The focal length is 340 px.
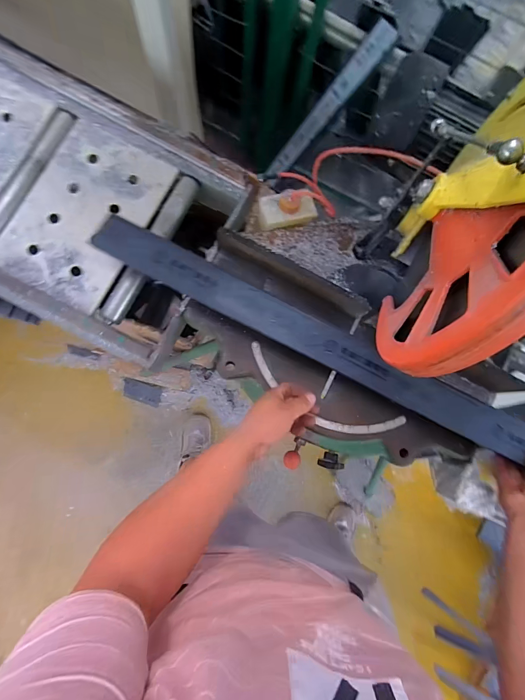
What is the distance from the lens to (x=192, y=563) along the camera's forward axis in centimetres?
37.5

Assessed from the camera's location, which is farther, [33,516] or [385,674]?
[33,516]

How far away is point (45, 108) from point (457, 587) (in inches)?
65.15

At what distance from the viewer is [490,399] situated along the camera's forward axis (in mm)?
614

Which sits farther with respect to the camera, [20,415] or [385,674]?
[20,415]

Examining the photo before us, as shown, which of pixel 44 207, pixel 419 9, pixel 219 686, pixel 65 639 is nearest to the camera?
pixel 219 686

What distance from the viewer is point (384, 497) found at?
1.304 meters

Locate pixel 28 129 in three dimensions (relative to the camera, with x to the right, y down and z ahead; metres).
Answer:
(-0.413, -0.389, 0.602)

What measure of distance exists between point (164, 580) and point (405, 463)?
0.418 m

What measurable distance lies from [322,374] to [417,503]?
3.070ft

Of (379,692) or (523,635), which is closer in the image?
(379,692)

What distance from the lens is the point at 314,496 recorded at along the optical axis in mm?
1293

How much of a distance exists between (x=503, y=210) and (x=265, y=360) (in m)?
0.389

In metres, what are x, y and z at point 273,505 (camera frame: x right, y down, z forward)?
(0.039, 0.576, 1.265)

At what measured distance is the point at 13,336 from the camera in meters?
1.280

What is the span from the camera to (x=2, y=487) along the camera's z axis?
1257 mm

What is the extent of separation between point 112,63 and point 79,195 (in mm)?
723

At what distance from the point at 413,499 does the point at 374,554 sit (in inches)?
10.25

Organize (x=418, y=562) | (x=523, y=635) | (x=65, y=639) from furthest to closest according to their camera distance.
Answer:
1. (x=418, y=562)
2. (x=523, y=635)
3. (x=65, y=639)

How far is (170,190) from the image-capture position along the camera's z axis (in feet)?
2.046

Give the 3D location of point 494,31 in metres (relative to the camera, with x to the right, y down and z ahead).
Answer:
(1.018, -1.395, 1.495)

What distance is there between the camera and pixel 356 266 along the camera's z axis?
58.1 centimetres

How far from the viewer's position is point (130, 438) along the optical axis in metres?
1.329
